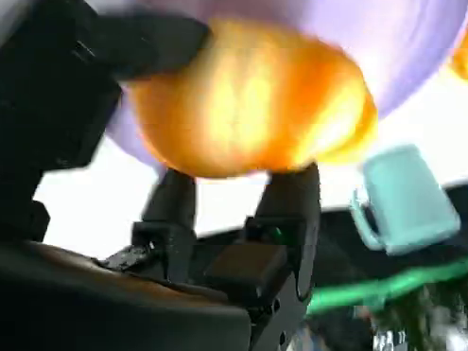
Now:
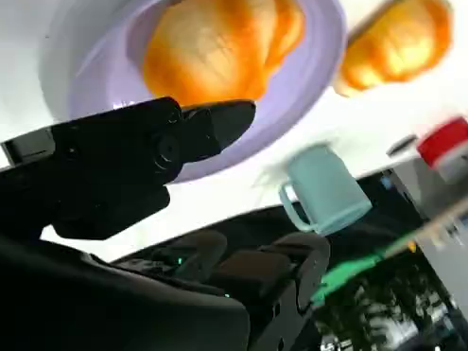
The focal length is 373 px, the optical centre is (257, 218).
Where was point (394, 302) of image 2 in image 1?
[461, 310]
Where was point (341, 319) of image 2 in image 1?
[399, 317]
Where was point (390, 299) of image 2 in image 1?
[456, 306]
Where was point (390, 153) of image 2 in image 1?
out of view
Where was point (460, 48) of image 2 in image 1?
out of view
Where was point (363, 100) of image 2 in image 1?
out of view
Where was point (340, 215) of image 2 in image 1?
[419, 232]
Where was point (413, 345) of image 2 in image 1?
out of view
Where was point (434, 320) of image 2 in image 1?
out of view
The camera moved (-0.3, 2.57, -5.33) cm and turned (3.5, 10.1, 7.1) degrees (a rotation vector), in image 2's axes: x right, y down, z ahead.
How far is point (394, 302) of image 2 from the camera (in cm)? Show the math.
In image 1: (461, 310)
Lens distortion: small
Corrected for the turn = (461, 310) rotated by (-3.5, -10.1, -7.1) degrees = (395, 306)
Shift in y = 306 − 302 = 4 px, too small to triangulate
Estimated depth ≈ 383.4 cm
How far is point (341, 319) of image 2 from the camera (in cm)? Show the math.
In image 1: (399, 317)
Lens distortion: small
Corrected for the turn = (399, 317) rotated by (-3.5, -10.1, -7.1) degrees = (341, 322)
Shift in y = 322 − 319 = 3 px, too small to triangulate
Estimated depth ≈ 398.6 cm
